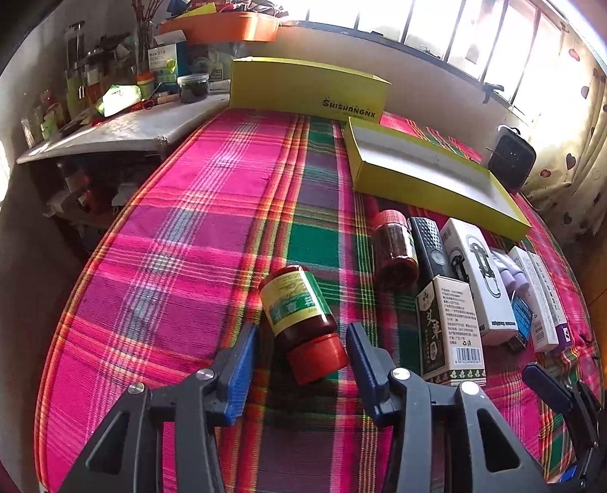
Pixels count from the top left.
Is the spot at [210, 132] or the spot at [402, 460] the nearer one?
spot at [402, 460]
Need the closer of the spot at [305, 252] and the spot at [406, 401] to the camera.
spot at [406, 401]
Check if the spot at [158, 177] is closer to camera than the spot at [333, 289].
No.
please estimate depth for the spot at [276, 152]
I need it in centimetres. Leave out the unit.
26.3
